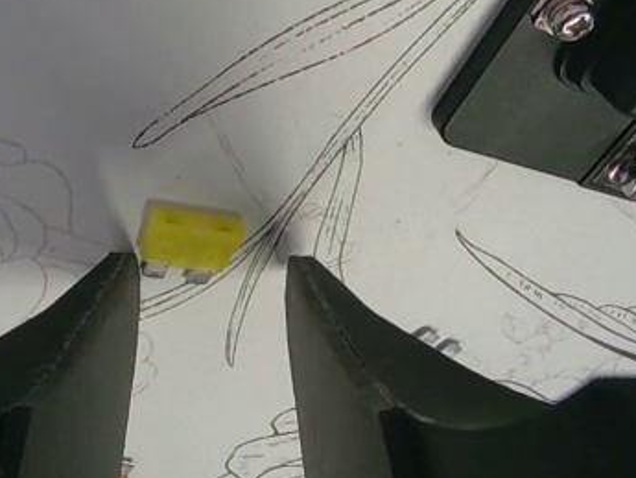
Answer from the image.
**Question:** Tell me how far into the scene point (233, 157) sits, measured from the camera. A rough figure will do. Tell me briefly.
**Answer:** 13cm.

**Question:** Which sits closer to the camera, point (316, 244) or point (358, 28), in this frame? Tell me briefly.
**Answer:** Going with point (358, 28).

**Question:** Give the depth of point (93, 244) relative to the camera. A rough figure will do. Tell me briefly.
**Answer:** Its depth is about 14cm.

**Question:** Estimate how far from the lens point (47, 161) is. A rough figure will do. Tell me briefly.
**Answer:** The camera is 13cm from point (47, 161).

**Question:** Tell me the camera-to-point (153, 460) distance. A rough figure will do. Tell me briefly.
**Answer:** I'd estimate 21cm.

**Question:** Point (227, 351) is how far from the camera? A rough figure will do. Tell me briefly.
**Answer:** Roughly 18cm.

